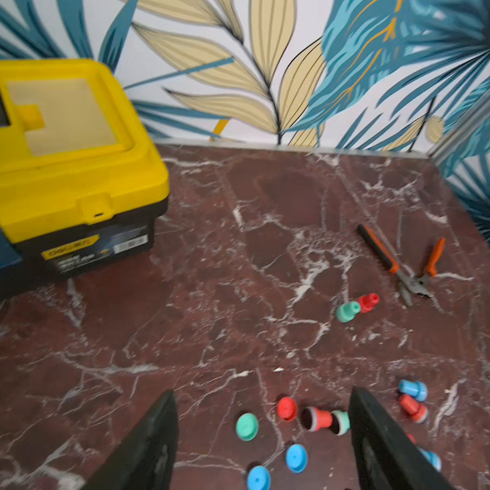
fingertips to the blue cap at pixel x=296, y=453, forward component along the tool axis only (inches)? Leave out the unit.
5.3
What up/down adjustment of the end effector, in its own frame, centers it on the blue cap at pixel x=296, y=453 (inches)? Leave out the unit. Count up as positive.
-11.4
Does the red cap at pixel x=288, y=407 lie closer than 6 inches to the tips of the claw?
No.
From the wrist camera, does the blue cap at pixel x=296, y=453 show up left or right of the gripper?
right
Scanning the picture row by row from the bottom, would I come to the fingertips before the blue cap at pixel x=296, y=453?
No.
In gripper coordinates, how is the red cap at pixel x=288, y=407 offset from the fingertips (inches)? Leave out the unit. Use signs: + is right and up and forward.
(1.2, -10.3, 6.8)
